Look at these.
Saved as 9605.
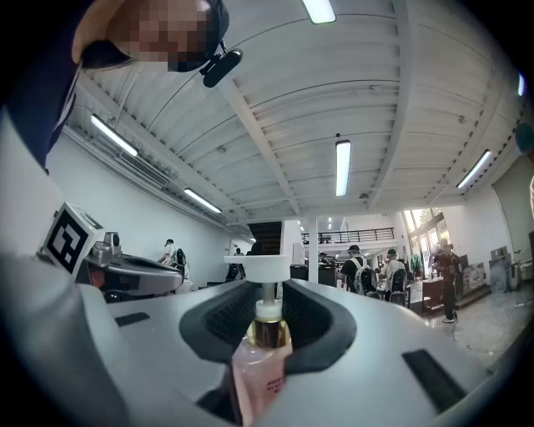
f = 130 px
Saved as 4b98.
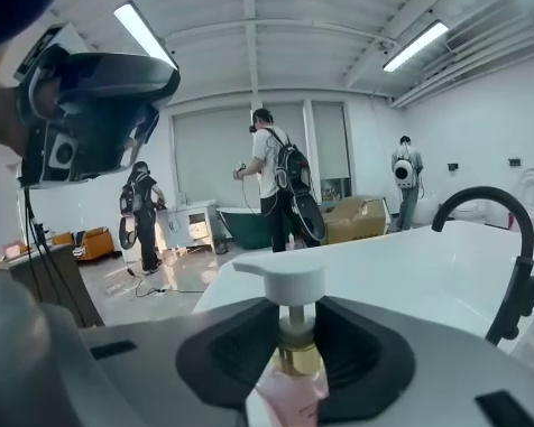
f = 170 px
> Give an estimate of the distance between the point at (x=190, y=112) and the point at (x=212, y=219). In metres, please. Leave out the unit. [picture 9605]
3.72
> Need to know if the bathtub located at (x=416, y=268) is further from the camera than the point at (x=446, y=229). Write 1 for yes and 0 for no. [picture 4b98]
0
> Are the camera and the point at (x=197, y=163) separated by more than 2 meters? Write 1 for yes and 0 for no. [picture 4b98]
1
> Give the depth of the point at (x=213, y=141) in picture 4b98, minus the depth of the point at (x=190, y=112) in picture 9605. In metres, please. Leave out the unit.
1.93
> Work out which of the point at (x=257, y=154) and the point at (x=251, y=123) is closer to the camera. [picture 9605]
point at (x=251, y=123)
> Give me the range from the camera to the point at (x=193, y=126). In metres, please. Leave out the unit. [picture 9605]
1.60
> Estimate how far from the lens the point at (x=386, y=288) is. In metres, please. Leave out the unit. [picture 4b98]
0.46
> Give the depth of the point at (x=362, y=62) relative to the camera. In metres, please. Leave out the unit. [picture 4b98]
2.01
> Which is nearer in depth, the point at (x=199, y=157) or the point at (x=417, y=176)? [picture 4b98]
point at (x=417, y=176)
